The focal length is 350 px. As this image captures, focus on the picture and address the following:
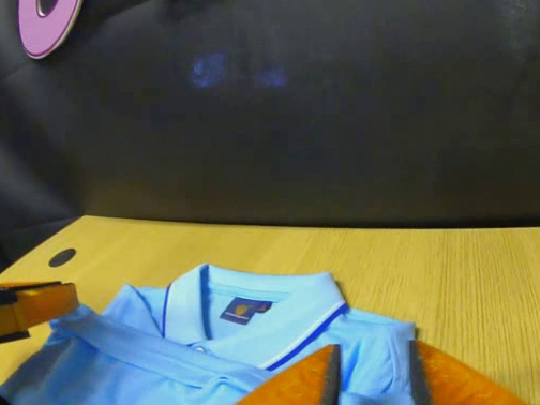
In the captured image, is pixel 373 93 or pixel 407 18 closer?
pixel 407 18

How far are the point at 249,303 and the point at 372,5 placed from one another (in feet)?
1.049

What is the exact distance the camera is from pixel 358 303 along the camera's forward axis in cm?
26.4

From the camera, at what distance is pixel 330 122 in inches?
12.66

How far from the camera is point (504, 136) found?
10.08 inches

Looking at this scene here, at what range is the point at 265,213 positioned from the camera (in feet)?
1.376

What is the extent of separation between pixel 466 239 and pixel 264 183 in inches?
9.13

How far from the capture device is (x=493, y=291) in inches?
8.76

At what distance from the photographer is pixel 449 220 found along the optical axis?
326 millimetres

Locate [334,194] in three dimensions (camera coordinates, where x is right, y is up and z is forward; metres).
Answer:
(0.070, 0.010, 0.364)

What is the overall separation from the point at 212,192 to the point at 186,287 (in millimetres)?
155

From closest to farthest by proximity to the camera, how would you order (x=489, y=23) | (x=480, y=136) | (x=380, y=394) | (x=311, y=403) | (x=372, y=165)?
(x=311, y=403) → (x=380, y=394) → (x=489, y=23) → (x=480, y=136) → (x=372, y=165)

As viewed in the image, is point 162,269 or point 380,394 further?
point 162,269

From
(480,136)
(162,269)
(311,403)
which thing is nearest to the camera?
(311,403)

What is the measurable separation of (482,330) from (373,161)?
0.680 feet

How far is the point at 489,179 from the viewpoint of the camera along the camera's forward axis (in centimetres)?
28.4

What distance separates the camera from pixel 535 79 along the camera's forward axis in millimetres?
216

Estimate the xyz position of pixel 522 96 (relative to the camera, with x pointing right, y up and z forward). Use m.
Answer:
(0.216, 0.111, 0.230)

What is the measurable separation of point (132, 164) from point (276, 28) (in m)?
0.288

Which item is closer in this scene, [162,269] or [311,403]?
[311,403]

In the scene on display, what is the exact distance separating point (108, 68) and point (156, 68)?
0.091m

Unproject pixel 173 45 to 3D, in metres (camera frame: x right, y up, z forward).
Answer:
(-0.123, 0.193, 0.340)

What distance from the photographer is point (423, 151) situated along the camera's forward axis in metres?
0.298
